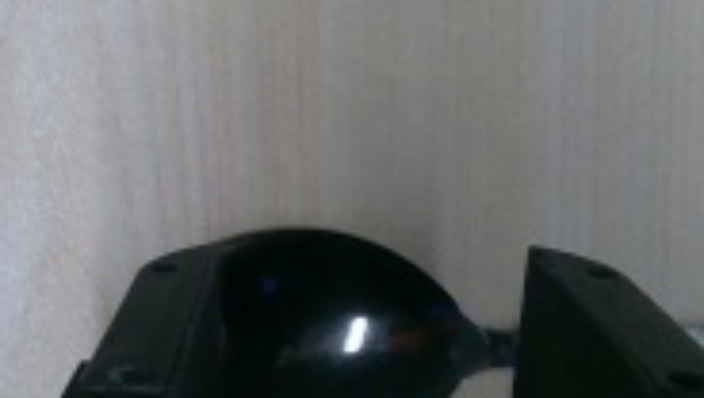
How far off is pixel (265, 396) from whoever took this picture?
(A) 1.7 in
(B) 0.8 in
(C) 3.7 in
(C)
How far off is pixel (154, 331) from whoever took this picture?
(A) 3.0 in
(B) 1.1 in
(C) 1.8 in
(A)
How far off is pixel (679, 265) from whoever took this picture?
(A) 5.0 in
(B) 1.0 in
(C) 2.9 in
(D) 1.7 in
(A)
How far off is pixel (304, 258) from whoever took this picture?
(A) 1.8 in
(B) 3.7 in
(B)
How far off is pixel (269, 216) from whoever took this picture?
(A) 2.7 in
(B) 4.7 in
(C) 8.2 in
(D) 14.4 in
(B)
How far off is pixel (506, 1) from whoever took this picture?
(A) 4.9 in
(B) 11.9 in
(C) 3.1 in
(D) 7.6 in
(A)
